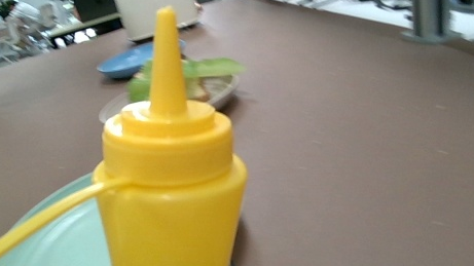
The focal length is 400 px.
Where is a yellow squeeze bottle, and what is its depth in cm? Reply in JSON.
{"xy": [170, 222], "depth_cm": 9.7}
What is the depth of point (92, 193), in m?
0.10
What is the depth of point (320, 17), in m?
0.88
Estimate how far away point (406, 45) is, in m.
0.57
